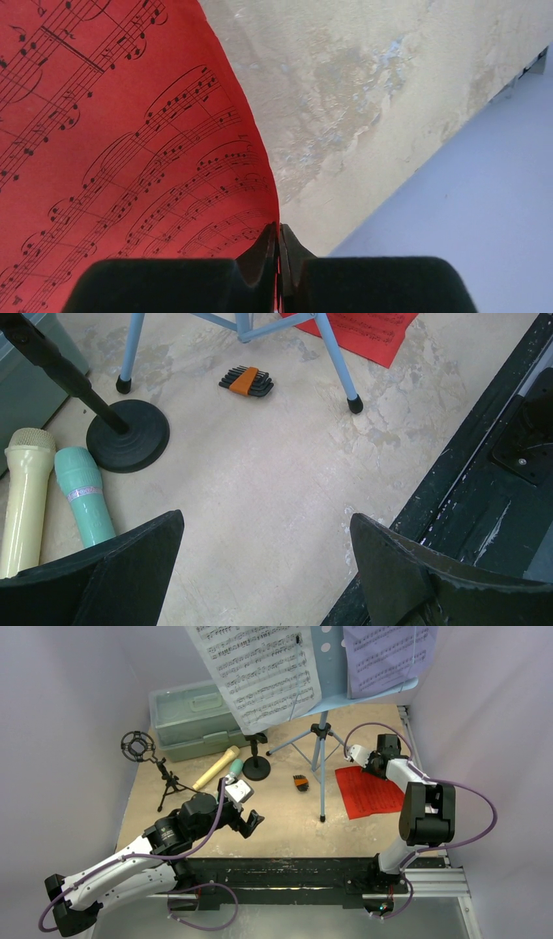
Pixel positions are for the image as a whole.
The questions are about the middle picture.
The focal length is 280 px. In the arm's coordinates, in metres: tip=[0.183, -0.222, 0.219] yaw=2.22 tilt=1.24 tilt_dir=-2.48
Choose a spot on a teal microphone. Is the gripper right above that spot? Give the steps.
Teal microphone: at (83, 499)
Spot straight below the gripper: (275, 558)
Offset right in the picture ≈ -0.224 m
Offset up in the picture ≈ 0.060 m
Picture right, in the arm's axes = (cos(yaw), sin(yaw)) = (cos(2.22), sin(2.22)) = (-0.605, 0.797)
Picture up, in the arm's axes = (-sin(yaw), cos(yaw)) = (-0.797, -0.605)
Move = offset right × picture right + offset up × picture up = -0.224 × (-0.605, 0.797) + 0.060 × (-0.797, -0.605) = (0.088, -0.215) m
New position = tip + move = (0.183, -0.222) + (0.088, -0.215) = (0.271, -0.437) m
Distance to move = √(0.088² + (-0.215)²) = 0.232 m
Lined up (within 0.02 m)? 0.232 ≥ 0.02, so no
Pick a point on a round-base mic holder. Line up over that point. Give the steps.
Round-base mic holder: at (127, 436)
Spot straight below the gripper: (275, 558)
Offset right in the picture ≈ -0.200 m
Offset up in the picture ≈ 0.152 m
Picture right, in the arm's axes = (cos(yaw), sin(yaw)) = (cos(2.22), sin(2.22)) = (-0.605, 0.797)
Picture up, in the arm's axes = (-sin(yaw), cos(yaw)) = (-0.797, -0.605)
Move = offset right × picture right + offset up × picture up = -0.200 × (-0.605, 0.797) + 0.152 × (-0.797, -0.605) = (0.000, -0.251) m
New position = tip + move = (0.183, -0.222) + (0.000, -0.251) = (0.183, -0.473) m
Distance to move = √(0.000² + (-0.251)²) = 0.251 m
Lined up to begin with (within 0.02 m)? 0.251 ≥ 0.02, so no
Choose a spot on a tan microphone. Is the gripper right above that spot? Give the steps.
Tan microphone: at (25, 495)
Spot straight below the gripper: (275, 558)
Offset right in the picture ≈ -0.297 m
Offset up in the picture ≈ 0.065 m
Picture right, in the arm's axes = (cos(yaw), sin(yaw)) = (cos(2.22), sin(2.22)) = (-0.605, 0.797)
Picture up, in the arm's axes = (-sin(yaw), cos(yaw)) = (-0.797, -0.605)
Move = offset right × picture right + offset up × picture up = -0.297 × (-0.605, 0.797) + 0.065 × (-0.797, -0.605) = (0.128, -0.276) m
New position = tip + move = (0.183, -0.222) + (0.128, -0.276) = (0.311, -0.498) m
Distance to move = √(0.128² + (-0.276)²) = 0.304 m
Lined up (within 0.02 m)? 0.304 ≥ 0.02, so no
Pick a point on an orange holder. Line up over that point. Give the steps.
Orange holder: at (246, 381)
Spot straight below the gripper: (275, 558)
Offset right in the picture ≈ -0.046 m
Offset up in the picture ≈ 0.247 m
Picture right, in the arm's axes = (cos(yaw), sin(yaw)) = (cos(2.22), sin(2.22)) = (-0.605, 0.797)
Picture up, in the arm's axes = (-sin(yaw), cos(yaw)) = (-0.797, -0.605)
Move = offset right × picture right + offset up × picture up = -0.046 × (-0.605, 0.797) + 0.247 × (-0.797, -0.605) = (-0.169, -0.186) m
New position = tip + move = (0.183, -0.222) + (-0.169, -0.186) = (0.014, -0.408) m
Distance to move = √((-0.169)² + (-0.186)²) = 0.251 m
Lined up to begin with (within 0.02 m)? 0.251 ≥ 0.02, so no
